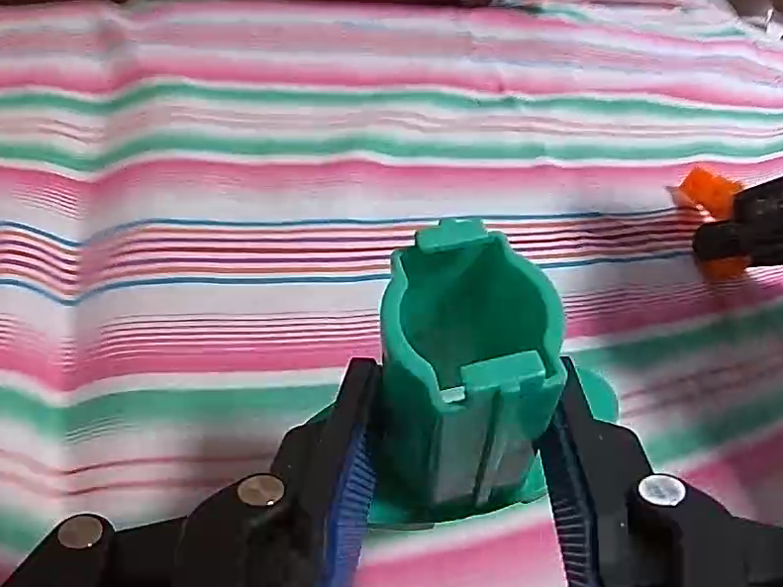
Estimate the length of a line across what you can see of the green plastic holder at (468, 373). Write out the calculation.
True size ≈ 2.9 cm
Edge pixels: (382, 369), (565, 378)
Apparent size = √((565 - 382)² + (378 - 369)²) = 183 px
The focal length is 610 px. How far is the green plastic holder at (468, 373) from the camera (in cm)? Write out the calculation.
Depth = focal length × true size / apparent size = 610 × 2.9 / 183 = 9.7 cm
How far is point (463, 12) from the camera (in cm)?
43.1
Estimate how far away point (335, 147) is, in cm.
28.4
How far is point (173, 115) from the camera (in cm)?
27.1
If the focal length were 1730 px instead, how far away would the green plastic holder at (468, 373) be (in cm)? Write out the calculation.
Depth = focal length × true size / apparent size = 1730 × 2.9 / 183 = 27.4 cm
